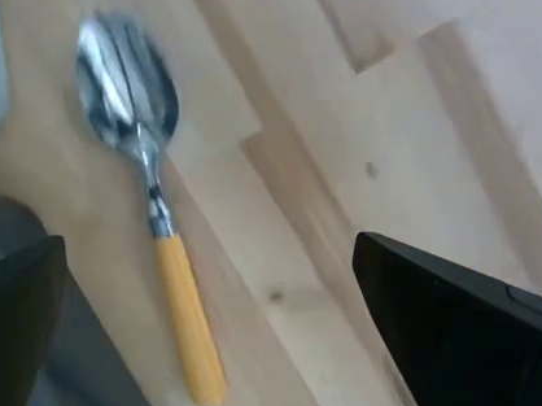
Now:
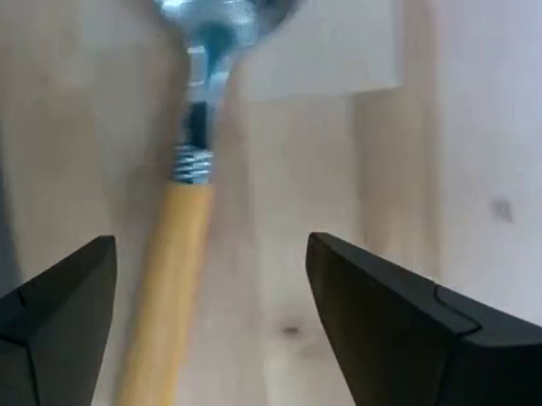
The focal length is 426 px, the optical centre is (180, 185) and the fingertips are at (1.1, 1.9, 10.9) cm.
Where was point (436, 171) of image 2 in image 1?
[316, 166]
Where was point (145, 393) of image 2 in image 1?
[204, 374]
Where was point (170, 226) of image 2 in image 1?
[167, 266]
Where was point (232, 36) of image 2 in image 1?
[152, 146]
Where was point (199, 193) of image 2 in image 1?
[175, 241]
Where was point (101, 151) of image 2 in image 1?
[114, 238]
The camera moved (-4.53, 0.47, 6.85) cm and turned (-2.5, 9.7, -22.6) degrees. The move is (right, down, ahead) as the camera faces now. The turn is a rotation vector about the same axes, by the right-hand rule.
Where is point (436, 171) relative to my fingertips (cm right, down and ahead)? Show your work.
Same point in image 1: (316, 166)
Lens distortion: small
Corrected for the turn = (316, 166) rotated by (2.5, -9.7, 22.6) degrees = (242, 187)
Parallax in x = 242 - 436 = -194 px
Pixels from centre = 242 - 180 = 62 px
Depth = (focal length * move right - pixels from centre * move ahead) / parallax = (426 * (-4.53) - 62 * 6.85) / (-194) = (-1929.78 - 424.7) / (-194) = -2354.48 / (-194) = 12.1 cm
Right of the camera = (x - centre x) * depth / focal length = (436 - 180) * 12.1 / 426 = 7.3 cm
Down from the camera = (y - centre y) * depth / focal length = (171 - 185) * 12.1 / 426 = -0.4 cm
From the fingertips = (right, down, depth) - fingertips = (7.3, -0.4, 12.1) - (1.1, 1.9, 10.9) = (6.2, -2.3, 1.2) cm
Between the fingers? no
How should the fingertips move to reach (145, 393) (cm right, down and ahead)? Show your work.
Same point in image 1: (204, 374)
Lens distortion: small
Corrected for the turn = (204, 374) rotated by (2.5, -9.7, 22.6) degrees = (62, 337)
Parallax in x = 62 - 145 = -83 px
Pixels from centre = 62 - 180 = -118 px
Depth = (focal length * move right - pixels from centre * move ahead) / parallax = (426 * (-4.53) - (-118) * 6.85) / (-83) = (-1929.78 - (-808.3)) / (-83) = -1121.48 / (-83) = 13.5 cm
Right of the camera = (x - centre x) * depth / focal length = (145 - 180) * 13.5 / 426 = -1.1 cm
Down from the camera = (y - centre y) * depth / focal length = (393 - 185) * 13.5 / 426 = 6.6 cm
From the fingertips = (right, down, depth) - fingertips = (-1.1, 6.6, 13.5) - (1.1, 1.9, 10.9) = (-2.2, 4.7, 2.6) cm
Between the fingers? no
